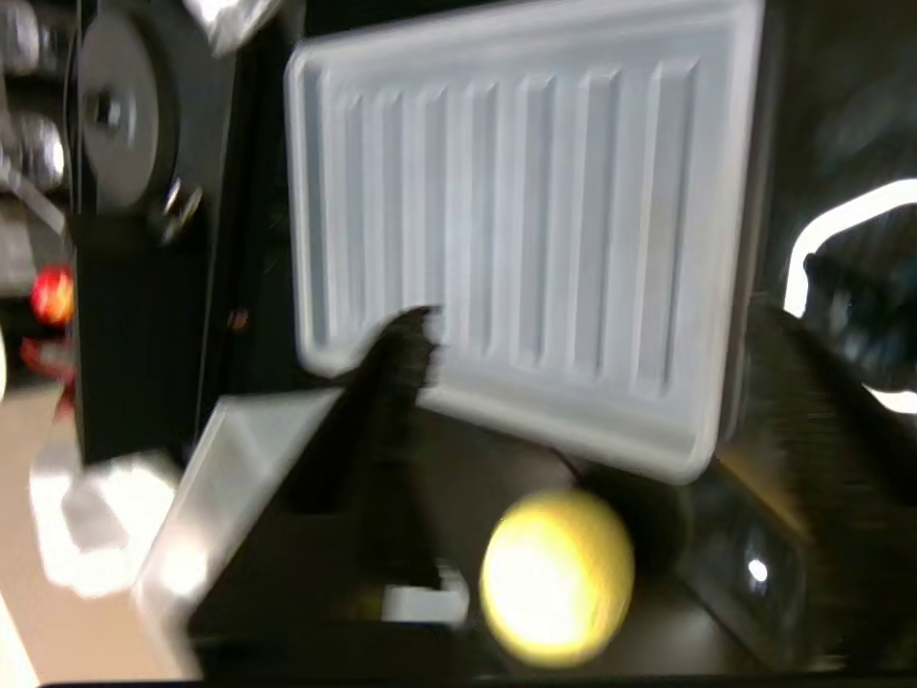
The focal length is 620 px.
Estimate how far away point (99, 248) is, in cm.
39.5
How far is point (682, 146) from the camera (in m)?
0.241
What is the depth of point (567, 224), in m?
0.282
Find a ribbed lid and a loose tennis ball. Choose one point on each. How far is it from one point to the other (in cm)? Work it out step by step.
Ribbed lid: at (514, 229), depth ≈ 30.0 cm
Loose tennis ball: at (557, 573), depth ≈ 24.8 cm
Gap across the image ≈ 15.0 cm
Depth gap = 30.0 - 24.8 = 5.2 cm
Straight-line distance = sqrt(gap across the image^2 + depth gap^2) = sqrt(15.0^2 + 5.2^2) = 15.9 cm
